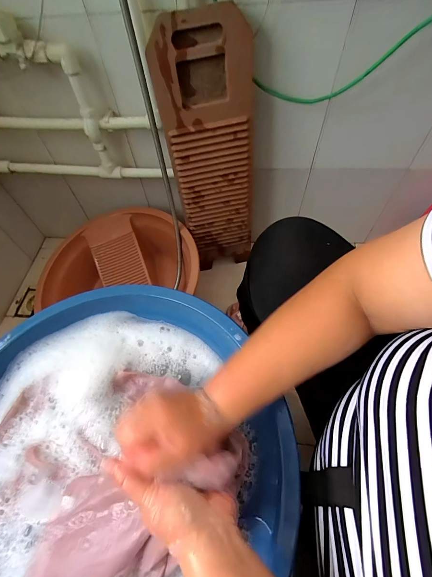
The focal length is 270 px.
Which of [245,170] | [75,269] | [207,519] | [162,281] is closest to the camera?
[207,519]

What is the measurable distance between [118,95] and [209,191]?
297 millimetres

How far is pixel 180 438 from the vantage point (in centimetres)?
24.5

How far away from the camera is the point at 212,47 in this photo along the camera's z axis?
508 mm

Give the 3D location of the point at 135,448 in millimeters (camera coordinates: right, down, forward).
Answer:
(-70, 140, 234)

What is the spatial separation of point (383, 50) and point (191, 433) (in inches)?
26.75

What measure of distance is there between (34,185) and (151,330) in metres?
0.77

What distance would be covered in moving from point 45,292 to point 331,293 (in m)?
0.85

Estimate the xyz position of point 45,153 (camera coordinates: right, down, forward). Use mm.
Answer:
(-501, -393, 793)

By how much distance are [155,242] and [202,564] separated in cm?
82.8

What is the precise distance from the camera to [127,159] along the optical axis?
0.77 m

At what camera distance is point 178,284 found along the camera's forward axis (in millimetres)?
883

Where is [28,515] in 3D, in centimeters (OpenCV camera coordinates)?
(-24.8, 30.0, 35.0)

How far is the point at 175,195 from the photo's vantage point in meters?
0.80

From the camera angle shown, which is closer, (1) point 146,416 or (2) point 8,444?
(1) point 146,416

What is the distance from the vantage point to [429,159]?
2.325 feet

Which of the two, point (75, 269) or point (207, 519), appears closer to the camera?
point (207, 519)

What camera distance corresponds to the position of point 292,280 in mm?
438

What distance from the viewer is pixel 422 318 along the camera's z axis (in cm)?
23.9

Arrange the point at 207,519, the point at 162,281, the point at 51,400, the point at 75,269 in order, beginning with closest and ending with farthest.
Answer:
1. the point at 207,519
2. the point at 51,400
3. the point at 75,269
4. the point at 162,281

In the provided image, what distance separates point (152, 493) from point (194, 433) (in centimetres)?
5.9

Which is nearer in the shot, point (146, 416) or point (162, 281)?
point (146, 416)

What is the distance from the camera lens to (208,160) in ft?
2.17
